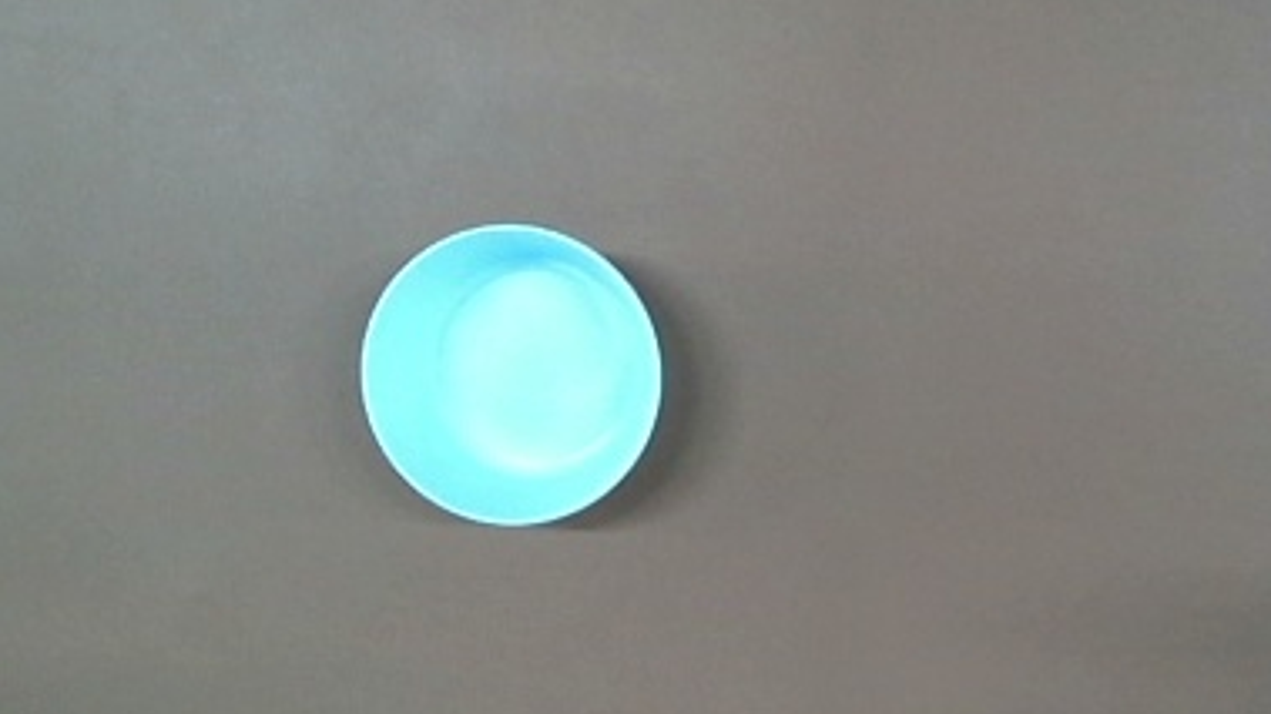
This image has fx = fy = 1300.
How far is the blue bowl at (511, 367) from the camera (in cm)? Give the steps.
True size ≈ 12.2 cm
Opposite edges: (511, 226), (511, 524)
Apparent size = 524 - 226 = 298 px
Depth = focal length × true size / apparent size = 1300 × 12.2 / 298 = 53.2 cm
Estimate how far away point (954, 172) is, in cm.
55.0
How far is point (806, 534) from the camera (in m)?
0.565
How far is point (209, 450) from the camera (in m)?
0.566
